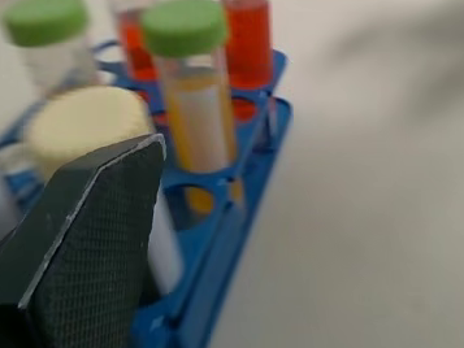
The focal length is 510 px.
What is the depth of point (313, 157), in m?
0.304
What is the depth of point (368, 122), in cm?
32.6
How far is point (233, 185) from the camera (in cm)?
22.3
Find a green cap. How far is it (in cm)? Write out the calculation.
Position in the image: (185, 26)
Endpoints: (144, 33), (224, 19)
Apparent size = sqrt((224 - 144)**2 + (33 - 19)**2) = 81 px
Real size ~ 3.0 cm
Depth = focal length * real size / apparent size = 510 * 3.0 / 81 = 18.9 cm
